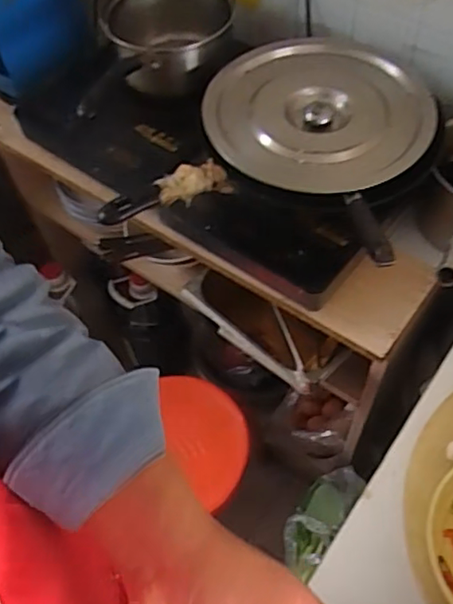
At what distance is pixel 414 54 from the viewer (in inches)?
30.78

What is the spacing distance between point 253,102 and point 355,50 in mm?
158

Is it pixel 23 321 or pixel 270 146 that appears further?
pixel 270 146

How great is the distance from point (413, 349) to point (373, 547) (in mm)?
414

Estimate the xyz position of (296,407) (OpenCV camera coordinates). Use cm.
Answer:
(14.5, 21.7, 116.0)

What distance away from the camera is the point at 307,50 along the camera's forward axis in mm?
806

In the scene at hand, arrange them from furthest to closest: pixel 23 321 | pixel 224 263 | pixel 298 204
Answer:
pixel 224 263 > pixel 298 204 > pixel 23 321

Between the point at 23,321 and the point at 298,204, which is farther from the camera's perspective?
the point at 298,204

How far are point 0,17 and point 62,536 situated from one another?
31.22 inches

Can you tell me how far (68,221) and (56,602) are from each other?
0.846 metres

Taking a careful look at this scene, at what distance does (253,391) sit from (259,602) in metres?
0.922

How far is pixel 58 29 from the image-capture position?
0.915 metres

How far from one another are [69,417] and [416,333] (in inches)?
28.39

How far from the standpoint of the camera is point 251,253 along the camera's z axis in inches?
29.00

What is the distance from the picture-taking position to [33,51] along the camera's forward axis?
915mm

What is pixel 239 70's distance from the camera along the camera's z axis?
2.646ft

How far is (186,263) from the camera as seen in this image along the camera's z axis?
37.25 inches

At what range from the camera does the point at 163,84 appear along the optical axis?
0.850 meters

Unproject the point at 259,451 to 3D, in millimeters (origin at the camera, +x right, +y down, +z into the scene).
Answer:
(79, 344, 1291)

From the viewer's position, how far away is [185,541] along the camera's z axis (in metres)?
0.297

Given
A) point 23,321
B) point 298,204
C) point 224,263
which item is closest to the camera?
point 23,321

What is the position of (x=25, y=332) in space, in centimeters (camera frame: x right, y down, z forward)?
(-11.7, 1.9, 34.9)
